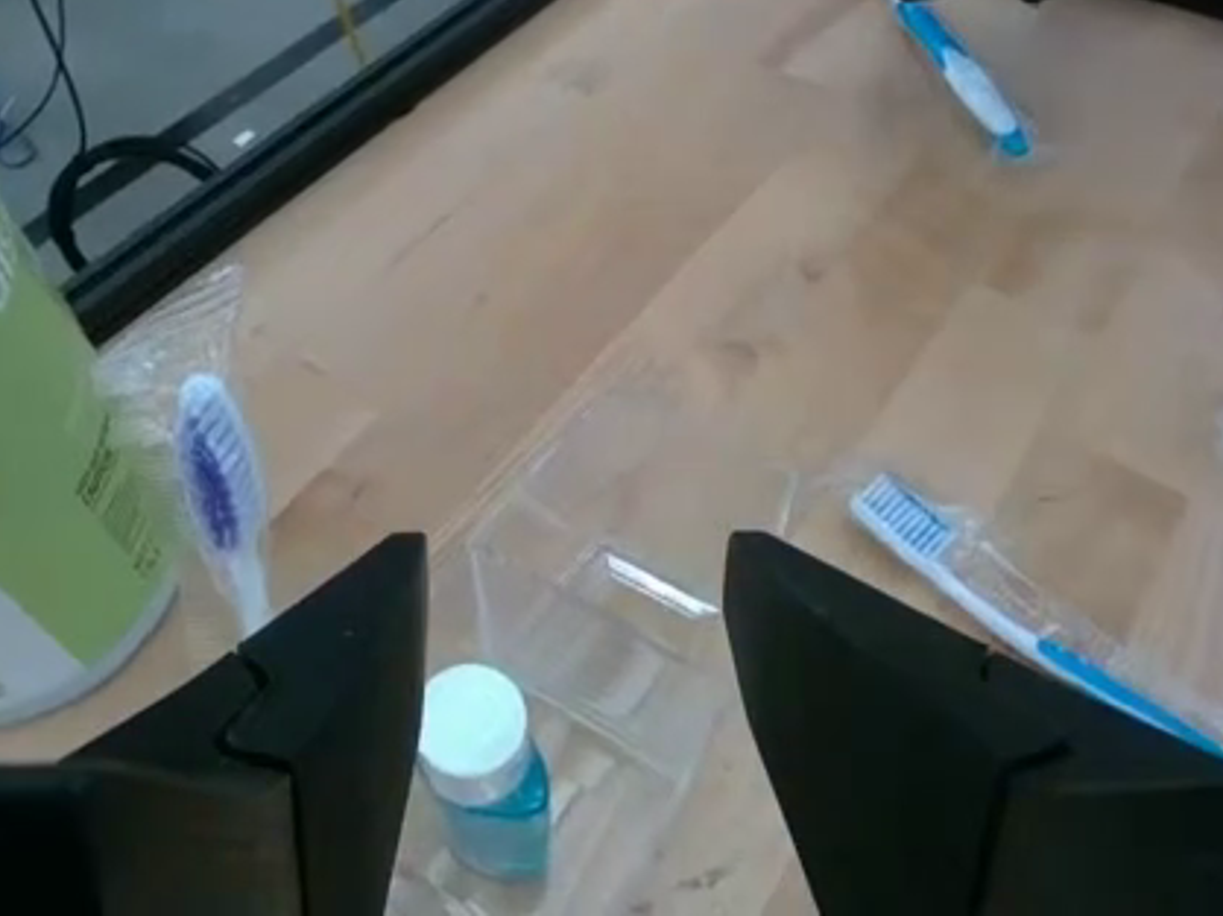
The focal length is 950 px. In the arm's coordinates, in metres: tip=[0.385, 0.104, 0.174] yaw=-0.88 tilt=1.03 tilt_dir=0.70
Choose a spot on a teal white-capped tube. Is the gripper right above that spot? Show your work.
Teal white-capped tube: pixel (478, 744)
Where the gripper would land: (544, 841)
Error right in the image: about -0.013 m
Error up in the image: about 0.009 m
Image right, in the arm's axes = (cos(yaw), sin(yaw)) = (cos(-0.88), sin(-0.88)) = (0.637, -0.771)
Image up, in the arm's axes = (-sin(yaw), cos(yaw)) = (0.771, 0.637)
Move = error right * image right + error up * image up = -0.013 * (0.637, -0.771) + 0.009 * (0.771, 0.637) = (-0.001, 0.016) m
Target = tip + move = (0.385, 0.104) + (-0.001, 0.016) = (0.384, 0.120) m
Distance to move = sqrt((-0.001)^2 + 0.016^2) = 0.016 m
Lined up (within 0.02 m)? 0.016 < 0.02, so yes
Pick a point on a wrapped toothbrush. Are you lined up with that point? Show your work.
Wrapped toothbrush: pixel (217, 481)
Where the gripper would land: (544, 841)
Error right in the image: about -0.055 m
Error up in the image: about 0.035 m
Image right, in the arm's axes = (cos(yaw), sin(yaw)) = (cos(-0.88), sin(-0.88)) = (0.637, -0.771)
Image up, in the arm's axes = (-sin(yaw), cos(yaw)) = (0.771, 0.637)
Move = error right * image right + error up * image up = -0.055 * (0.637, -0.771) + 0.035 * (0.771, 0.637) = (-0.008, 0.065) m
Target = tip + move = (0.385, 0.104) + (-0.008, 0.065) = (0.377, 0.169) m
Distance to move = sqrt((-0.008)^2 + 0.065^2) = 0.065 m
Lined up (within 0.02 m)? 0.065 >= 0.02, so no
